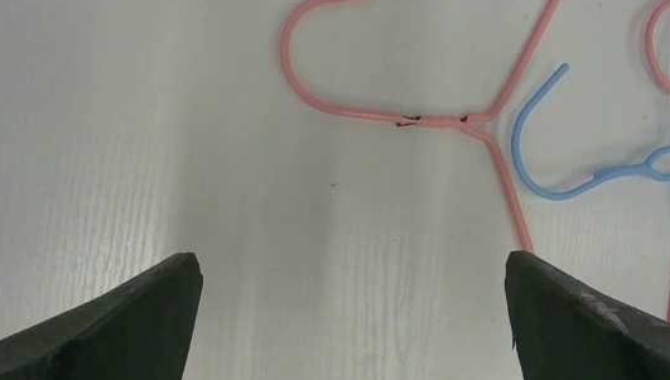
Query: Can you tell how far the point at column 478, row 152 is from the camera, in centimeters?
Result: 25.9
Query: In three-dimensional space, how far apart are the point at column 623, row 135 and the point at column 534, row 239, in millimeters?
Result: 74
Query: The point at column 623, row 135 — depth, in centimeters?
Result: 27.5
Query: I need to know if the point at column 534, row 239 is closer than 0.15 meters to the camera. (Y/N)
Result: N
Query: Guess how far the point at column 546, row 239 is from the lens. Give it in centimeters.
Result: 26.4
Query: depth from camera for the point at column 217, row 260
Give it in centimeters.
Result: 23.4
